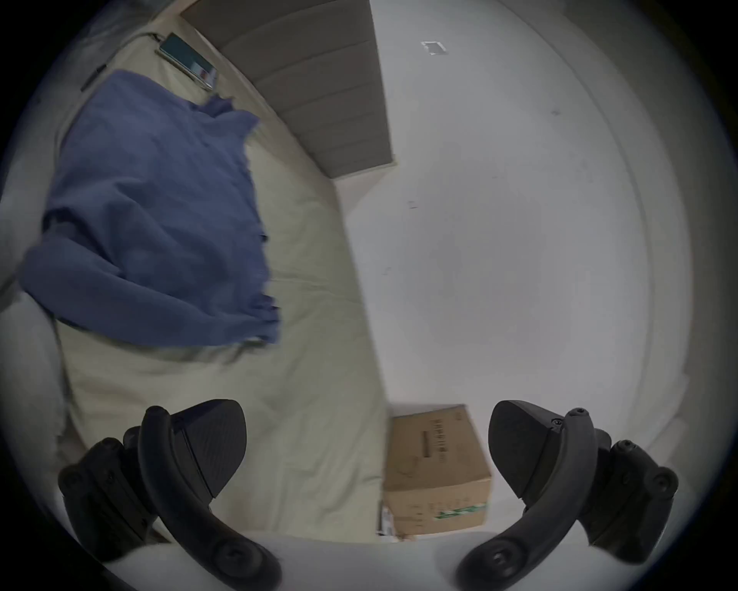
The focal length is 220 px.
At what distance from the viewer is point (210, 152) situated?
0.231 metres

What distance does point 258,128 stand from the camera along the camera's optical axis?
14.90 inches

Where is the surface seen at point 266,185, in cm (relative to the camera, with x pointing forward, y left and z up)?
(41.0, 22.8, 24.6)

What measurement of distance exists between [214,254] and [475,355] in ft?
4.324

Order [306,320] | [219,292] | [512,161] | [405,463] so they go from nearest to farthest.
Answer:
[219,292] < [306,320] < [405,463] < [512,161]

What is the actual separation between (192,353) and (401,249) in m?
1.104

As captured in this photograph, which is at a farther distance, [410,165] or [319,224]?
[410,165]

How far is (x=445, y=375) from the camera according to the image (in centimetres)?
121.3

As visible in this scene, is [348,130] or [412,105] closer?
[348,130]

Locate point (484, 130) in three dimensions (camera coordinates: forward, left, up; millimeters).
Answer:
(1006, -741, 1067)

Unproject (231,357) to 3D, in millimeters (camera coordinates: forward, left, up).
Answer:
(247, 183, -81)

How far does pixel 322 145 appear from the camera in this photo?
74.7 cm

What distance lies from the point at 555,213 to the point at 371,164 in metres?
1.197

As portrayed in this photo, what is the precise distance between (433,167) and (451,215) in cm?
30.7

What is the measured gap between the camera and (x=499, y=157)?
1.021 m

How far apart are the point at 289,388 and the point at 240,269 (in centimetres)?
22.4

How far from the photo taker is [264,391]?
290 mm

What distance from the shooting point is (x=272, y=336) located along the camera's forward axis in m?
0.332

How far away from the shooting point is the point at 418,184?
1117 mm

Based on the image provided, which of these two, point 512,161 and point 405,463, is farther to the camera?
point 512,161

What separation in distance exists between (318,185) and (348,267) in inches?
15.61

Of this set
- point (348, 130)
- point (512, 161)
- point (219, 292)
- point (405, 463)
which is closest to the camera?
point (219, 292)

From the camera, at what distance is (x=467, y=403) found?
3.972 ft
